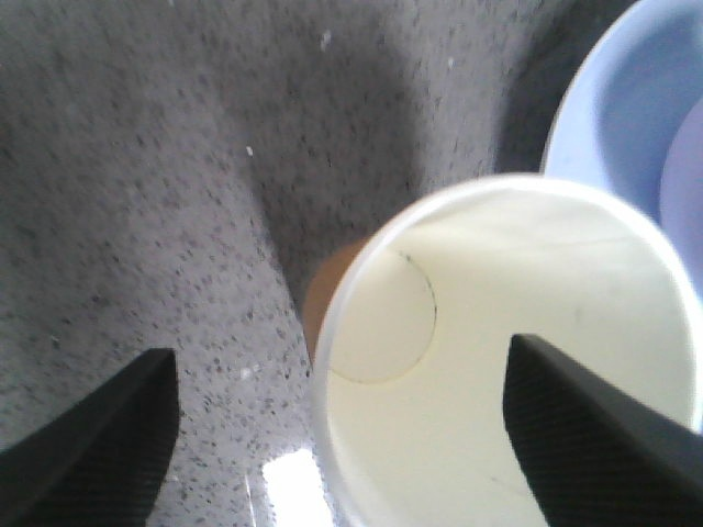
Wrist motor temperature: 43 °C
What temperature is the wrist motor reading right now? The wrist motor is reading 43 °C.
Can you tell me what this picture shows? A close view from above of a cream-coloured, cup-like container on a dark speckled surface, with blue and purple round items at the right and dark gripper fingers at the bottom.
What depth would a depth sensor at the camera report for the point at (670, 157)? 232 mm
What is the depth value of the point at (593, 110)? 238 mm
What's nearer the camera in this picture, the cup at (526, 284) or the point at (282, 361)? the cup at (526, 284)
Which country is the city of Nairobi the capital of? Nairobi is the capital of Kenya.
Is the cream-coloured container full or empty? It looks empty.
